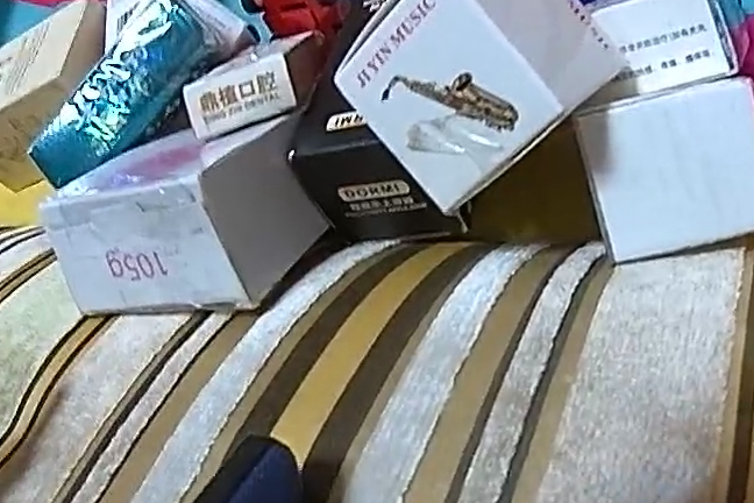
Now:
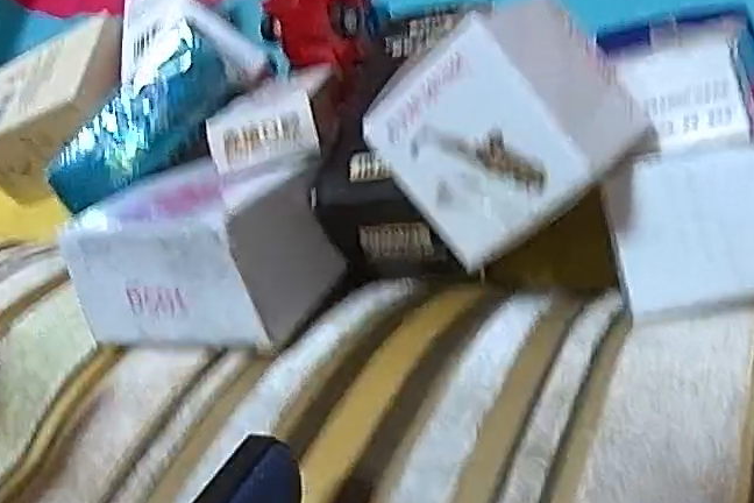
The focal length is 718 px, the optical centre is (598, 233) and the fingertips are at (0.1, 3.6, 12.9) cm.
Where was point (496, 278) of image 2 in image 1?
[476, 229]
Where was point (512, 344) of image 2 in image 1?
[491, 292]
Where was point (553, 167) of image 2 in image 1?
[524, 105]
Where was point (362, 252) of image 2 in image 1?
[342, 207]
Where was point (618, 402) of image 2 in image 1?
[597, 345]
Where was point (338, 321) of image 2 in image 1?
[318, 281]
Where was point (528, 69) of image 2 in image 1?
[497, 10]
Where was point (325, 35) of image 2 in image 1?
[304, 0]
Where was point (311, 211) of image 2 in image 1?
[287, 166]
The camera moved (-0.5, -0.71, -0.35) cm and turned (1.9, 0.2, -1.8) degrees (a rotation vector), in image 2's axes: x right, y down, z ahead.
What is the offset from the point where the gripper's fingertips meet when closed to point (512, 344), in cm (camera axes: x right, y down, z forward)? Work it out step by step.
Same point in image 1: (491, 292)
Lens distortion: small
Without the rotation = (491, 292) rotated by (-1.9, -0.2, 1.8) degrees = (486, 313)
Disparity in y = 313 - 344 = -31 px
Pixels from centre = 313 - 233 = 80 px
Depth = (focal length × move down - pixels from centre × move ahead) / disparity = (718 × (-0.71) - 80 × (-0.35)) / (-31) = (-509.78 - (-28)) / (-31) = -481.78 / (-31) = 15.5 cm
Right of the camera = (x - centre x) × depth / focal length = (512 - 598) × 15.5 / 718 = -1.9 cm
Down from the camera = (y - centre y) × depth / focal length = (344 - 233) × 15.5 / 718 = 2.4 cm
From the fingertips = (right, down, depth) - fingertips = (-1.9, 2.4, 15.5) - (0.1, 3.6, 12.9) = (-2.0, -1.2, 2.6) cm
If I closed now, would that point be between the fingertips? no
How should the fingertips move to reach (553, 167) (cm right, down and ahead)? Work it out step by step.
Same point in image 1: (524, 105)
Lens distortion: small
Without the rotation = (524, 105) rotated by (-1.9, -0.2, 1.8) degrees = (526, 127)
Disparity in y = 127 - 167 = -40 px
Pixels from centre = 127 - 233 = -106 px
Depth = (focal length × move down - pixels from centre × move ahead) / disparity = (718 × (-0.71) - (-106) × (-0.35)) / (-40) = (-509.78 - 37.1) / (-40) = -546.88 / (-40) = 13.7 cm
Right of the camera = (x - centre x) × depth / focal length = (553 - 598) × 13.7 / 718 = -0.9 cm
Down from the camera = (y - centre y) × depth / focal length = (167 - 233) × 13.7 / 718 = -1.3 cm
From the fingertips = (right, down, depth) - fingertips = (-0.9, -1.3, 13.7) - (0.1, 3.6, 12.9) = (-1.0, -4.9, 0.8) cm
If I closed now, would that point be between the fingertips? no
